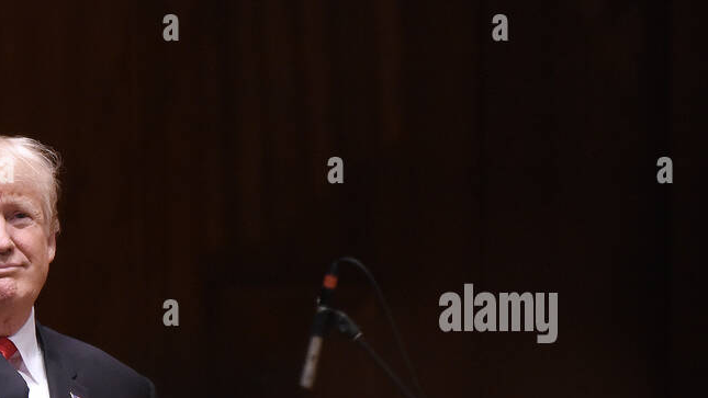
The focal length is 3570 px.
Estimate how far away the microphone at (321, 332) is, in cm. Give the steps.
Opposite edges: (334, 262), (306, 390)
True span across the line of sight ≈ 29.2 cm
Span in pixels = √((334 − 306)² + (390 − 262)²) = 131 px
Depth = focal length × true span ÷ span in pixels = 3570 × 29.2 ÷ 131 = 795.8 cm
